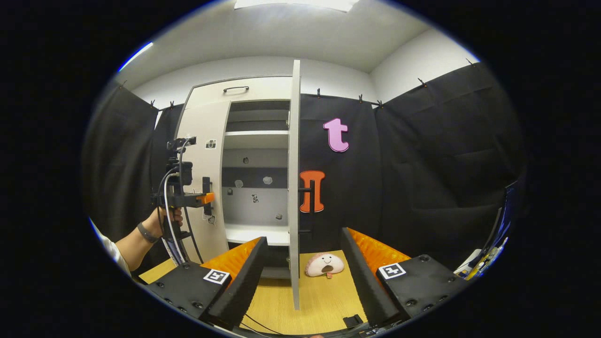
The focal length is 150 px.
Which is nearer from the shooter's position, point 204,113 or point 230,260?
point 230,260

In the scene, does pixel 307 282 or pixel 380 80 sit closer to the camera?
pixel 307 282

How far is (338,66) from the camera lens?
1.26 metres

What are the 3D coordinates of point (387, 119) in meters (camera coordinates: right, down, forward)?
(0.582, -0.406, 0.841)

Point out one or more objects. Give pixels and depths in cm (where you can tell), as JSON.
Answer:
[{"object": "wooden floor", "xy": [323, 300]}, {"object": "handle", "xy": [236, 88], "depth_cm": 39.3}, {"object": "pink plush toy", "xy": [325, 265], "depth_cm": 54.5}]

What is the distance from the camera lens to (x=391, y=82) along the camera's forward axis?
3.322ft

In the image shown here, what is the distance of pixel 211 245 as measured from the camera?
357 millimetres

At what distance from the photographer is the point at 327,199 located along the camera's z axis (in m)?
0.74

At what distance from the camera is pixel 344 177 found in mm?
762

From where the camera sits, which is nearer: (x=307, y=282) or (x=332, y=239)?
(x=307, y=282)

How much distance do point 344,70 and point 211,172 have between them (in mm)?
1757

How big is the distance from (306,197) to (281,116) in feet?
1.42

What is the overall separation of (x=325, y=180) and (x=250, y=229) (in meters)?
0.44

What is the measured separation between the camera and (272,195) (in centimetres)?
65.4

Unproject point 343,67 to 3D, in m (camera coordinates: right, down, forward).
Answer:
(0.490, -1.370, 1.274)

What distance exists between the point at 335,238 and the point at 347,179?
36.9cm

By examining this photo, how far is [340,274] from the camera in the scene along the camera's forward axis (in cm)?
52.7

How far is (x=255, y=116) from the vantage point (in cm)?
57.1
